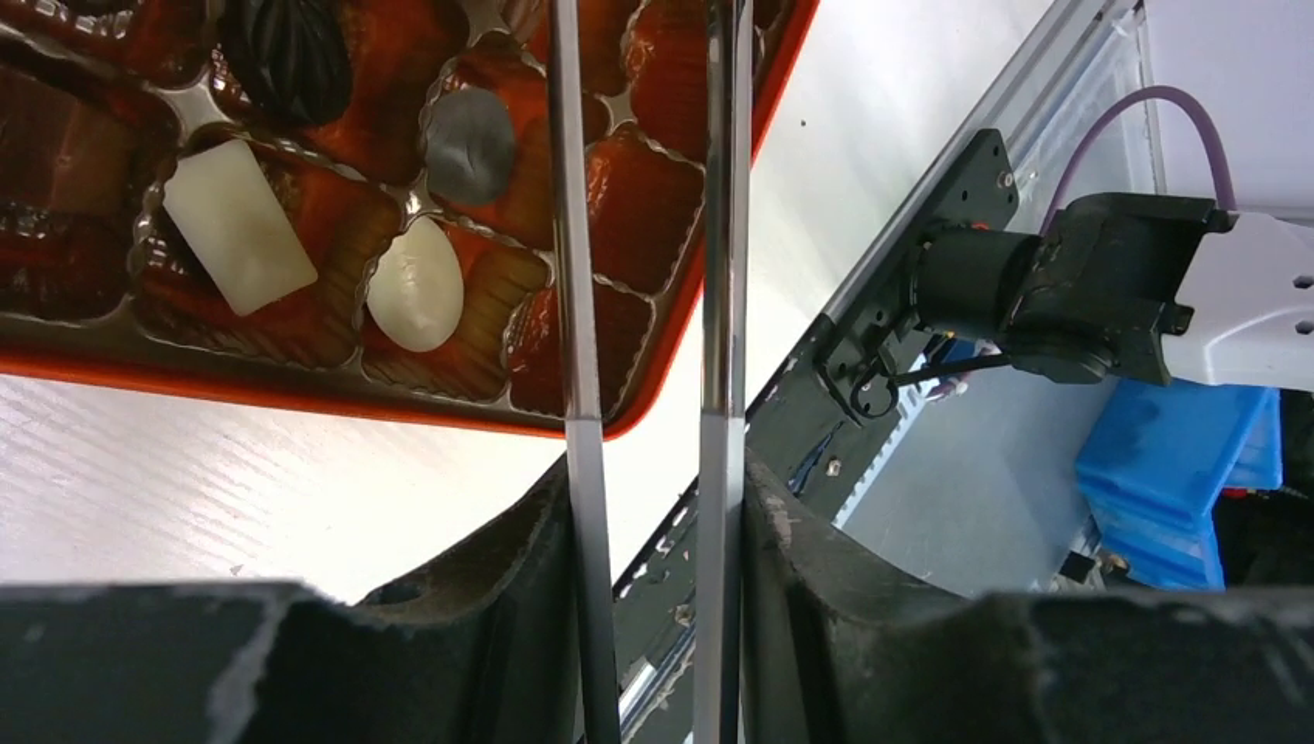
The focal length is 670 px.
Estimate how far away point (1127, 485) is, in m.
0.611
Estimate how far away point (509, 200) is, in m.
0.215
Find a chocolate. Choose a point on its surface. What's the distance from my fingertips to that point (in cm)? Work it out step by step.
Where the fingertips would meet: pixel (658, 458), depth ≈ 14.9 cm
Chocolate: pixel (65, 143), depth ≈ 15.2 cm
Ahead = object depth - fingertip depth = 15.2 - 14.9 = 0.3 cm
Right of the fingertips ≈ -13.6 cm
Down from the fingertips ≈ -7.2 cm
Straight-line distance = √(ahead² + right² + down²) = √(0.3² + (-13.6)² + (-7.2)²) = 15.4 cm
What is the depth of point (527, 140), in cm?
21.3
